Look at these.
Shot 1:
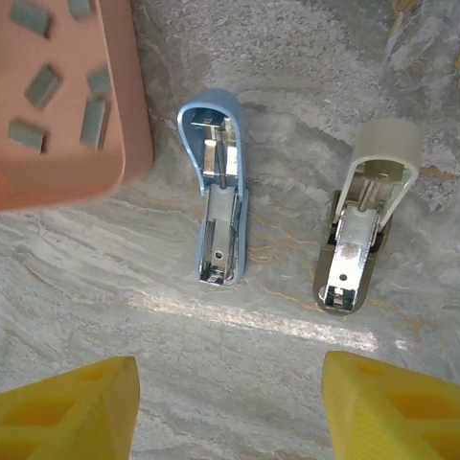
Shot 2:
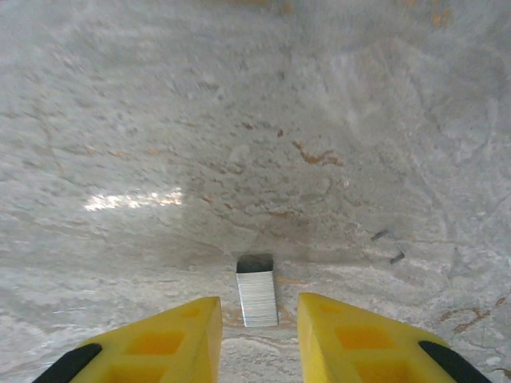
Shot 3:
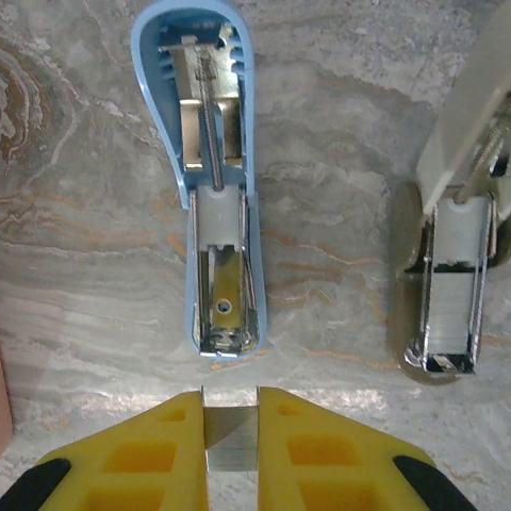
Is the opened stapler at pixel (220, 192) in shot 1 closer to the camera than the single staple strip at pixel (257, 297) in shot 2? No.
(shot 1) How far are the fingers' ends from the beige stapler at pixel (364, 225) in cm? Approximately 10.7 centimetres.
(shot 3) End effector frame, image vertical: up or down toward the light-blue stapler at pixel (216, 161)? Up.
